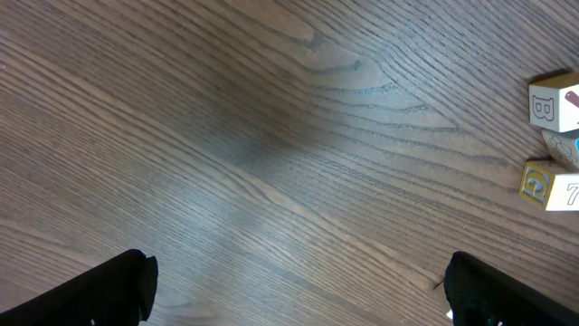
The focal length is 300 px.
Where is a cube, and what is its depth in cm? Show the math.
Location: (554, 93)
Edges: (554, 78), (554, 129)
Span in pixels = 129 - 78 = 51 px
True span ≈ 3.6 cm
Distance from the camera = focal length · true span / span in pixels = 300 · 3.6 / 51 = 21.2 cm
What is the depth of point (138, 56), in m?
0.22
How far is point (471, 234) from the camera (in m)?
0.26
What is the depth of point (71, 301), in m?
0.07
